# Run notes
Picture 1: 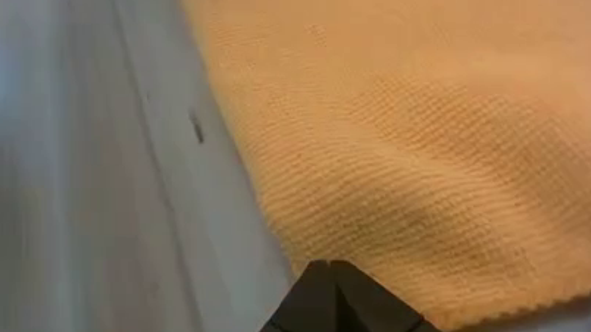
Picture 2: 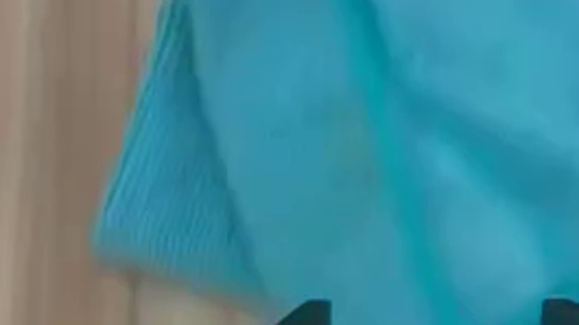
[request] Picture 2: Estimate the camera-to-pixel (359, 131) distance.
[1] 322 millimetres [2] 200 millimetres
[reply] [2]
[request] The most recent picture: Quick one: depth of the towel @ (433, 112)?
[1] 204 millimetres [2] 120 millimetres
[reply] [1]
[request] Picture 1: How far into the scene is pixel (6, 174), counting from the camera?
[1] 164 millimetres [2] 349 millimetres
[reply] [1]
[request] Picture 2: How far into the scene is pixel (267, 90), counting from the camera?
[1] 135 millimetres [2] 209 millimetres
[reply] [2]
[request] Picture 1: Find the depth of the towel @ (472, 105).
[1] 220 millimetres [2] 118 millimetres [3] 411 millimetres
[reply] [2]
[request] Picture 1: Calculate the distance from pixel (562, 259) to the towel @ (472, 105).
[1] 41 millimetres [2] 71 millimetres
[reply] [1]
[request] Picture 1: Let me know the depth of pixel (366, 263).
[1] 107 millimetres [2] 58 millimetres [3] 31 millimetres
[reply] [1]
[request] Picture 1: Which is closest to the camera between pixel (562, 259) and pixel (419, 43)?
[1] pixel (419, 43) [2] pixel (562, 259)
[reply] [2]
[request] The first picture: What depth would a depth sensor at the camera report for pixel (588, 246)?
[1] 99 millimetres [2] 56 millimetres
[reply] [1]
